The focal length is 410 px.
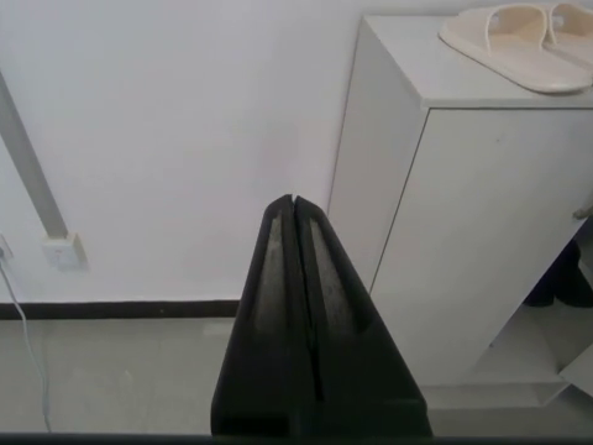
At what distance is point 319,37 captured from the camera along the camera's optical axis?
1.884ft

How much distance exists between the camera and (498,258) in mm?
534

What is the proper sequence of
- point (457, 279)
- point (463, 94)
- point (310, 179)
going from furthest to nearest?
point (310, 179)
point (457, 279)
point (463, 94)

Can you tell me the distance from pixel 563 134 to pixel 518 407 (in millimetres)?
772

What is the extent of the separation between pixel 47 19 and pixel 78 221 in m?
0.354

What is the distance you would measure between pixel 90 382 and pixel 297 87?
73.4cm

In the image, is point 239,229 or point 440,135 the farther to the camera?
point 239,229

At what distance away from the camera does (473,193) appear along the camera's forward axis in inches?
17.62

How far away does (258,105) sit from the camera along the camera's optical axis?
24.60 inches

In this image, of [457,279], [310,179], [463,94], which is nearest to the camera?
[463,94]

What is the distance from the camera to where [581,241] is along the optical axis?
771 millimetres

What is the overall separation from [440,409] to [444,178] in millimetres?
693

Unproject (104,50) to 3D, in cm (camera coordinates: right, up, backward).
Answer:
(-26.7, 24.0, -53.7)

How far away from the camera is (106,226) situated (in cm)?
73.7

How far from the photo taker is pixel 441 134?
0.390 meters

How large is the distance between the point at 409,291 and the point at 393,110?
247 mm

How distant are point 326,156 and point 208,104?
21.8 cm

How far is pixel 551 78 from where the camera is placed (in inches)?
15.11

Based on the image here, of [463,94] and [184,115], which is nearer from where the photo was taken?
[463,94]

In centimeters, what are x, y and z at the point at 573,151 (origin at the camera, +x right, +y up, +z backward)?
(27.8, 7.2, -43.0)

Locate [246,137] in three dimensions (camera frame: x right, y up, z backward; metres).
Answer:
(-0.084, 0.139, -0.657)

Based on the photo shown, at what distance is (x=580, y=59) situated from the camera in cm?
41.7

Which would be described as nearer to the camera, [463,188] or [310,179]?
[463,188]
